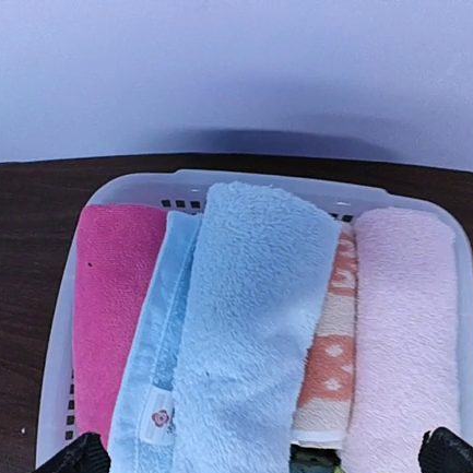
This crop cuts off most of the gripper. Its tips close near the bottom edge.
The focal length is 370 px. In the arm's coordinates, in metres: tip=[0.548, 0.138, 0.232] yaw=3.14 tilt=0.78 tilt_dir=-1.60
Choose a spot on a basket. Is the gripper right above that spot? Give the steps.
Basket: pixel (180, 190)
Spot straight below the gripper: (261, 434)
Error right in the image: about -0.051 m
Error up in the image: about 0.148 m
Image right, in the arm's axes = (cos(yaw), sin(yaw)) = (cos(3.14), sin(3.14)) = (-1.000, 0.002)
Image up, in the arm's axes = (-sin(yaw), cos(yaw)) = (-0.002, -1.000)
Move = error right * image right + error up * image up = -0.051 * (-1.000, 0.002) + 0.148 * (-0.002, -1.000) = (0.051, -0.148) m
New position = tip + move = (0.548, 0.138) + (0.051, -0.148) = (0.599, -0.010) m
Length of the move = sqrt(0.051^2 + (-0.148)^2) = 0.157 m
Lined up (within 0.02 m)? 0.157 >= 0.02, so no
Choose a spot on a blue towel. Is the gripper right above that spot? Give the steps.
Blue towel: pixel (141, 437)
Spot straight below the gripper: (261, 434)
Error right in the image: about -0.060 m
Error up in the image: about -0.005 m
Image right, in the arm's axes = (cos(yaw), sin(yaw)) = (cos(3.14), sin(3.14)) = (-1.000, 0.002)
Image up, in the arm's axes = (-sin(yaw), cos(yaw)) = (-0.002, -1.000)
Move = error right * image right + error up * image up = -0.060 * (-1.000, 0.002) + (-0.005) * (-0.002, -1.000) = (0.060, 0.005) m
New position = tip + move = (0.548, 0.138) + (0.060, 0.005) = (0.608, 0.143) m
Length of the move = sqrt(0.060^2 + 0.005^2) = 0.060 m
Lined up (within 0.02 m)? 0.060 >= 0.02, so no
